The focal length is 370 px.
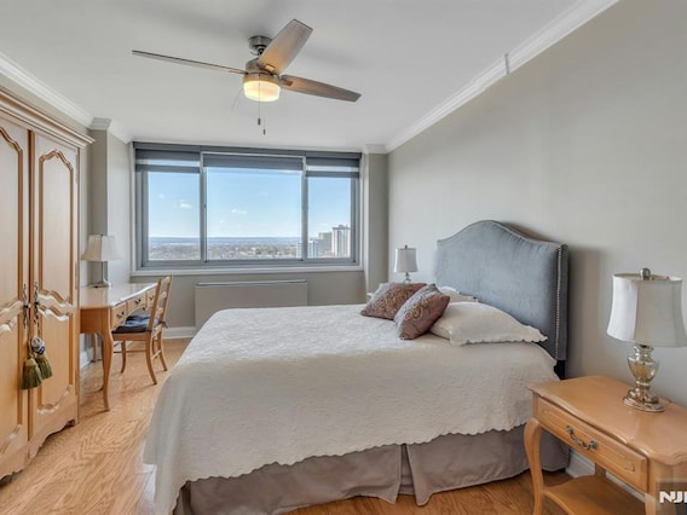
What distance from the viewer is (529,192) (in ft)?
8.12

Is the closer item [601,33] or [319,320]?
[601,33]

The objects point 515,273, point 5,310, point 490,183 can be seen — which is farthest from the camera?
point 490,183

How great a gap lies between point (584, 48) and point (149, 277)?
4939 mm

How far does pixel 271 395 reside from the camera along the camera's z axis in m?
1.76

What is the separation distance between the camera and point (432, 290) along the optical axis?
250 centimetres

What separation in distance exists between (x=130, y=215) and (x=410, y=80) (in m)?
3.80

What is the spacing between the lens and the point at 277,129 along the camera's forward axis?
4.30m

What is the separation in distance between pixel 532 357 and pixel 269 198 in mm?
4123

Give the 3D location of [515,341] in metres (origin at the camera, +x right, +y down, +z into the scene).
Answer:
(0.98, 0.48, 2.12)

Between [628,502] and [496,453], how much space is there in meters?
0.58

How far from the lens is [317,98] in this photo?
3308 mm

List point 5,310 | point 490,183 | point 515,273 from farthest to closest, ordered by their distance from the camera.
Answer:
point 490,183 → point 515,273 → point 5,310

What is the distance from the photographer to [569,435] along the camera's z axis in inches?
58.4

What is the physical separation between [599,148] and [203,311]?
174 inches

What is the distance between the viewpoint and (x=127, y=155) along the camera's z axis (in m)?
4.63

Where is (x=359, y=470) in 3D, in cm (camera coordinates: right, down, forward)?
(8, 107, 187)

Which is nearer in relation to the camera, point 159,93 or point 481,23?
point 481,23

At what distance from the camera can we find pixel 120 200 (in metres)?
4.44

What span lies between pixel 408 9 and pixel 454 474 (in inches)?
98.9

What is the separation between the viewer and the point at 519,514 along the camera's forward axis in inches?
70.3

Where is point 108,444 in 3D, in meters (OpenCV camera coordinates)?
(-1.51, 1.20, 2.42)
